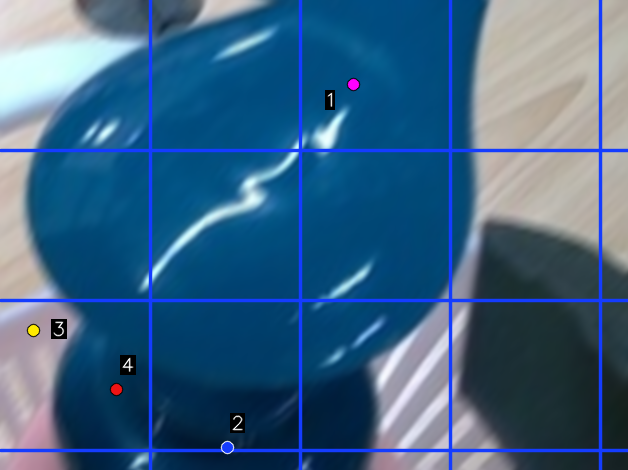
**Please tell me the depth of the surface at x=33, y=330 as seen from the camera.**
0.140 meters

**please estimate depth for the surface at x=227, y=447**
0.074 meters

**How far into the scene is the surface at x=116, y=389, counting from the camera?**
0.083 meters

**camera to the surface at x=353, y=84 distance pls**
0.060 meters

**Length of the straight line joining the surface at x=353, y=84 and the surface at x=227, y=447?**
0.034 meters

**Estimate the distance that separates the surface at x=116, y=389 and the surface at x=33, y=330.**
0.063 meters

